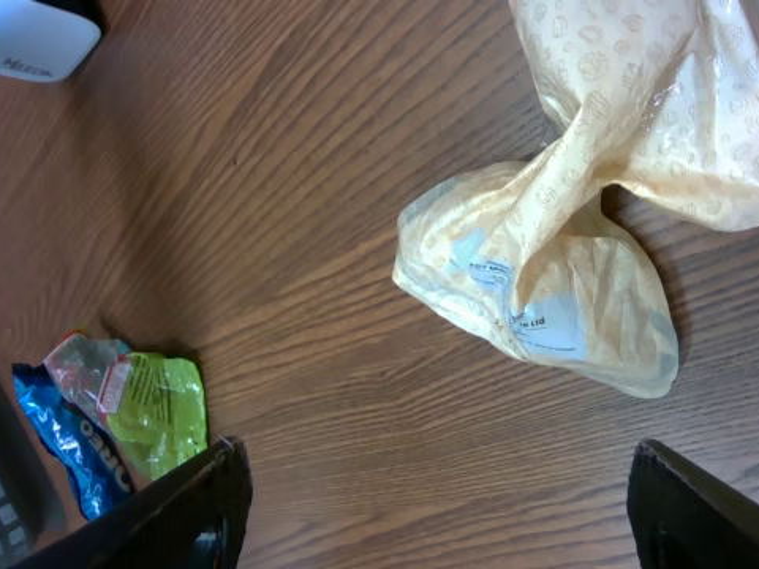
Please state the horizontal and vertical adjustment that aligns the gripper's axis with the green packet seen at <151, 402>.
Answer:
23.4 centimetres to the left / 19.0 centimetres down.
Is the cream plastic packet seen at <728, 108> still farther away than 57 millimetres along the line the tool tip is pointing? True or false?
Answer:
True.
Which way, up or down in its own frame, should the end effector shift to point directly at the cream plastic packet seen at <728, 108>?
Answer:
Up.
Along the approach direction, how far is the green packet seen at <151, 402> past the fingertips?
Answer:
Approx. 26.3 centimetres.
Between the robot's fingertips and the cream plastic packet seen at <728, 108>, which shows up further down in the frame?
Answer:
The robot's fingertips.
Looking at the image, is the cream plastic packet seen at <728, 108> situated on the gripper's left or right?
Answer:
Right.
